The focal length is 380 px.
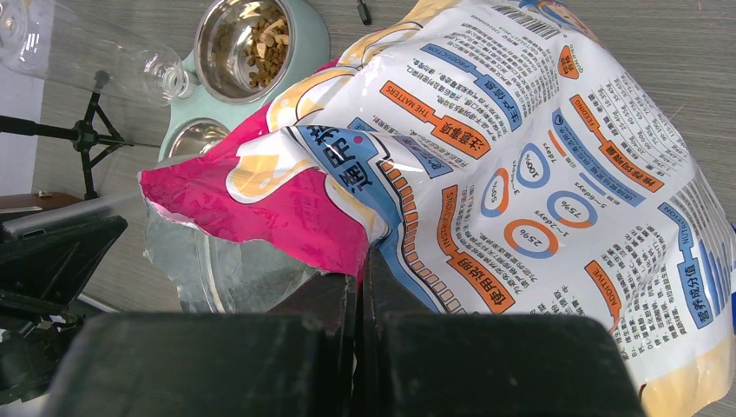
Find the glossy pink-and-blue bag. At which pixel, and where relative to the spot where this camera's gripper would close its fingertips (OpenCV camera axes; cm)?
(521, 174), offset (7.7, -3.4, 3.4)

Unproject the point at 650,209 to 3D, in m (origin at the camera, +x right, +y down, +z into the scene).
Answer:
(0.148, 0.000, 0.197)

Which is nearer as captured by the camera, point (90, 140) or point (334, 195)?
point (334, 195)

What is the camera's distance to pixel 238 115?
0.42 meters

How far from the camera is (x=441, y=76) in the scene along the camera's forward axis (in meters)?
0.16

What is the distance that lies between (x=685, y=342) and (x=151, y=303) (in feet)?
1.99

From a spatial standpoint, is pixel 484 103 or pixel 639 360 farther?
pixel 639 360

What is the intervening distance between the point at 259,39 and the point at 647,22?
1.277 feet

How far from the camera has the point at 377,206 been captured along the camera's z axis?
5.36 inches

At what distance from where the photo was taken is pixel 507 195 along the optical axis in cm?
17.8

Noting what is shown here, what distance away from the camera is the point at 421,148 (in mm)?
151

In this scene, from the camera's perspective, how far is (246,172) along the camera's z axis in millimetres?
137

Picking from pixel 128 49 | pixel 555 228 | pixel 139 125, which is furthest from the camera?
pixel 139 125

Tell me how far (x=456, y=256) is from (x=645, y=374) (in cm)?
12.2

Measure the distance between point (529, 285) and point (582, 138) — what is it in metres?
0.09

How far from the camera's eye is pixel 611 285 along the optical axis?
0.569 feet

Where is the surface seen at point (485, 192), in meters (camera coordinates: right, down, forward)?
(0.052, -0.008, 0.170)

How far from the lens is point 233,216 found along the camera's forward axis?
0.13 m
